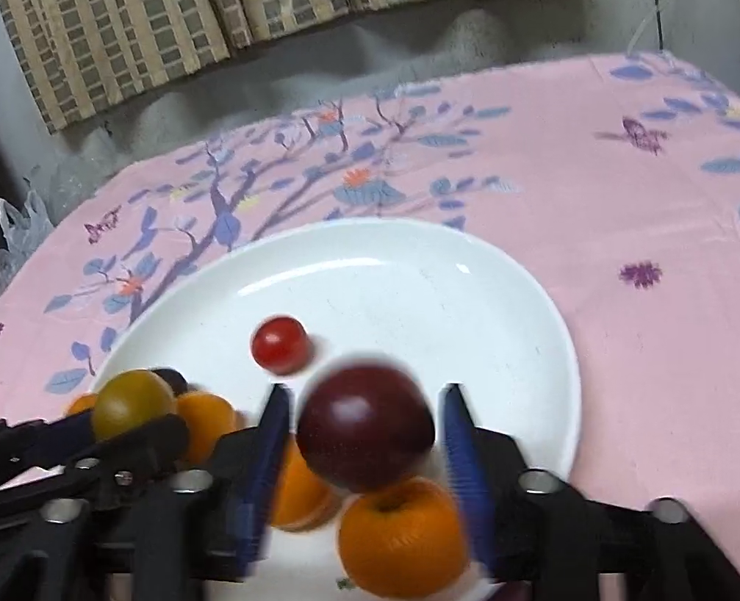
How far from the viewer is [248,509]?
2.80 inches

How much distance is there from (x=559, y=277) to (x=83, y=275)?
456 millimetres

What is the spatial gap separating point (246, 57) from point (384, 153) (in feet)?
2.471

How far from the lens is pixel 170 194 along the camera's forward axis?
0.485 metres

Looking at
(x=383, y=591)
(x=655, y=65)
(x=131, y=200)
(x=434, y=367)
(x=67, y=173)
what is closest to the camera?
(x=383, y=591)

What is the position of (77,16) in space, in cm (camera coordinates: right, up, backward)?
(-75.2, 71.8, -80.7)

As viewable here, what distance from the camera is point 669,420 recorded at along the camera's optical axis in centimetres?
16.2

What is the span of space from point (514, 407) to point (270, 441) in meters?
0.127

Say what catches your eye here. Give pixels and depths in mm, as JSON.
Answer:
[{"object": "dark red plum", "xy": [365, 425], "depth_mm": 106}]

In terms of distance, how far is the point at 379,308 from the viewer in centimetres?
26.0

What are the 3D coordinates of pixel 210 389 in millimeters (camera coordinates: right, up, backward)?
(-93, -53, -250)

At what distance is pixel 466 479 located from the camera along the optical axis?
83mm

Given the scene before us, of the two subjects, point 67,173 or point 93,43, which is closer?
point 93,43

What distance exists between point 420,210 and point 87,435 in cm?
26.7

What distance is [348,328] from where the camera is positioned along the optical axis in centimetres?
25.8

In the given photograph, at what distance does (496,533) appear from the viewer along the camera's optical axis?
0.219 feet

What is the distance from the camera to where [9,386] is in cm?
31.1

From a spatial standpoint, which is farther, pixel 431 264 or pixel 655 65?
pixel 655 65
